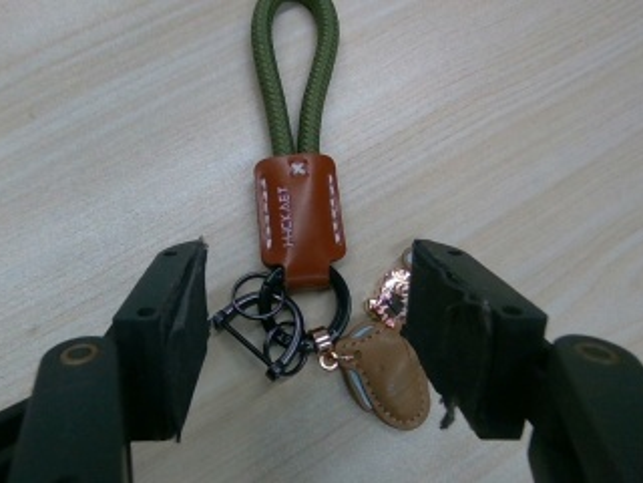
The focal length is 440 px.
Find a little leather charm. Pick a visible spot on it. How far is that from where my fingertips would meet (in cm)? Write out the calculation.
Where the fingertips would meet: at (310, 270), depth ≈ 11.4 cm
Little leather charm: at (378, 359), depth ≈ 12.8 cm
Forward = object depth - fingertip depth = 12.8 - 11.4 = 1.4 cm
Right of the fingertips ≈ 2.1 cm
Down from the fingertips ≈ 2.7 cm
Straight-line distance = √(forward² + right² + down²) = √(1.4² + 2.1² + 2.7²) = 3.7 cm
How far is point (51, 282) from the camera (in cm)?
12.8
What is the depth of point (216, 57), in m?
0.146
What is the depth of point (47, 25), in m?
0.142
